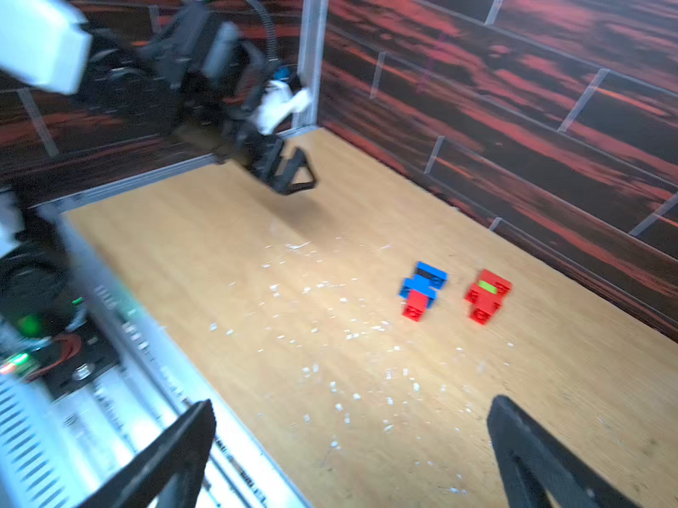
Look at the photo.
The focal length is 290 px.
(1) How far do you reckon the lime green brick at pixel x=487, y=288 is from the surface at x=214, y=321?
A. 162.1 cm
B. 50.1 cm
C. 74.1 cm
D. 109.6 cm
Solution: B. 50.1 cm
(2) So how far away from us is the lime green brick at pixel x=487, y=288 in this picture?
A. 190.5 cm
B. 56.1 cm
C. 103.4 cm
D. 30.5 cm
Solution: B. 56.1 cm
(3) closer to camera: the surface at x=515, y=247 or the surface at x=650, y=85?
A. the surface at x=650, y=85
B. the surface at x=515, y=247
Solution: A. the surface at x=650, y=85
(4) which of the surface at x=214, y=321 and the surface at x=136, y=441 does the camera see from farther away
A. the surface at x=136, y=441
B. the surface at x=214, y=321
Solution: B. the surface at x=214, y=321
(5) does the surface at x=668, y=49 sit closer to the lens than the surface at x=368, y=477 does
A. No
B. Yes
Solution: A. No
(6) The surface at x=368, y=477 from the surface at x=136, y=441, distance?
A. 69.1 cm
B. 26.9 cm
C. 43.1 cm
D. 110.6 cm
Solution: B. 26.9 cm
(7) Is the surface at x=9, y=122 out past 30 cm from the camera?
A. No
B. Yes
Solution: B. Yes
